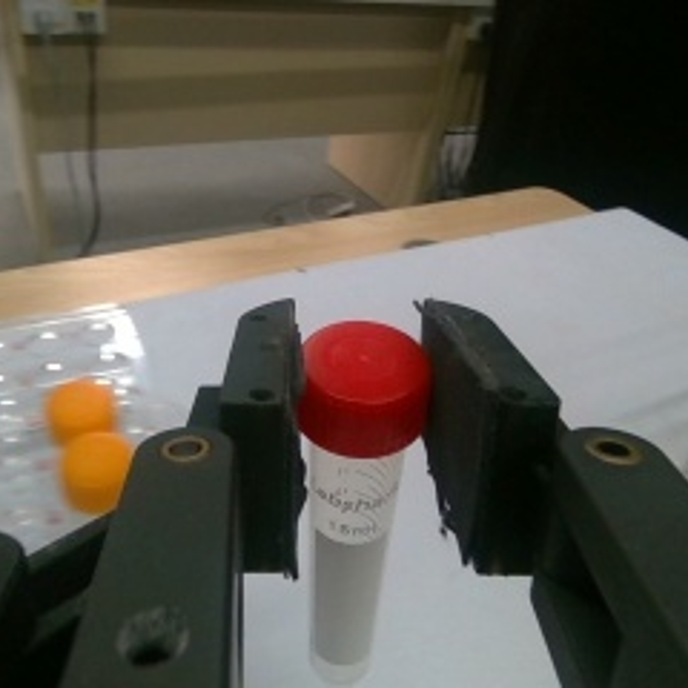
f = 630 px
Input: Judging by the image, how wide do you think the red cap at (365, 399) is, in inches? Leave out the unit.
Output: 0.8
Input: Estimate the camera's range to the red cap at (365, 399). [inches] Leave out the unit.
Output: 3.8
